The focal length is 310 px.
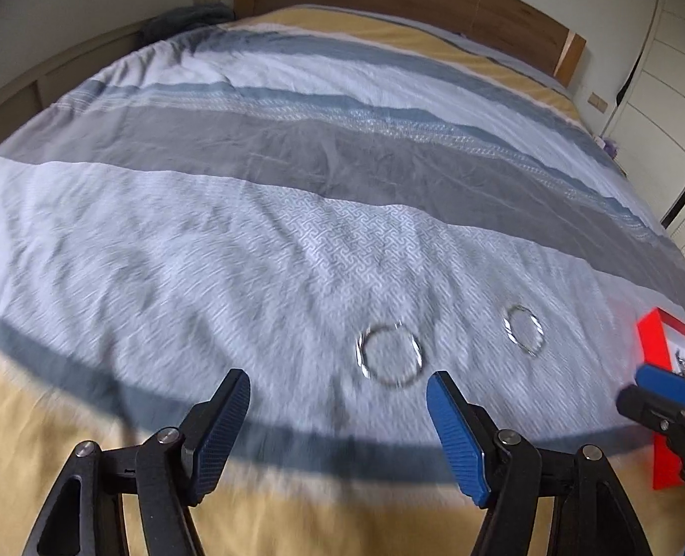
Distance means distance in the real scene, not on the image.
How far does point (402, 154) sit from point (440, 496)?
1.022 ft

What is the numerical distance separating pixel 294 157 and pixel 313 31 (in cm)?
94.6

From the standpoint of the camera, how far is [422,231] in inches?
9.17

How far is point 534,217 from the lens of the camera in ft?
0.947

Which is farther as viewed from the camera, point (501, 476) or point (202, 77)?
point (202, 77)

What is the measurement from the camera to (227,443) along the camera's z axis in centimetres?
8.2

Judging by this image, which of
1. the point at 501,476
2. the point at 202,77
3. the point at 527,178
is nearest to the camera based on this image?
the point at 501,476

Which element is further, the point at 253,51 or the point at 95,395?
the point at 253,51

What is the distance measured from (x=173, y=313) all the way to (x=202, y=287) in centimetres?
2.4

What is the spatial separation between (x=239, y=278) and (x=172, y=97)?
0.367 meters

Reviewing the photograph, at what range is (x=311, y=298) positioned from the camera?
0.602ft

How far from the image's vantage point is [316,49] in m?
0.661

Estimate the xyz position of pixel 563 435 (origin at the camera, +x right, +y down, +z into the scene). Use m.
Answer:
(0.148, 0.102, 0.147)

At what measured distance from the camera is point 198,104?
33.9cm

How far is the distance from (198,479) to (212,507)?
75 millimetres

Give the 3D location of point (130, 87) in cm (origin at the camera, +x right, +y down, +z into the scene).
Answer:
(-37.4, -34.8, 37.6)

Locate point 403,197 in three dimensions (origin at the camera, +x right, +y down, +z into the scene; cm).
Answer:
(5.4, -7.1, 26.3)

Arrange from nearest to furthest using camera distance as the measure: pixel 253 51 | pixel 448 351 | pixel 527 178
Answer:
pixel 448 351 < pixel 527 178 < pixel 253 51

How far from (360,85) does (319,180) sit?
323mm

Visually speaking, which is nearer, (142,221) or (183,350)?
(183,350)

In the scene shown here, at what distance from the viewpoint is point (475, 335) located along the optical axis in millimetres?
185

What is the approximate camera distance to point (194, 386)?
13.8cm

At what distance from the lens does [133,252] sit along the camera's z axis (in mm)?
178
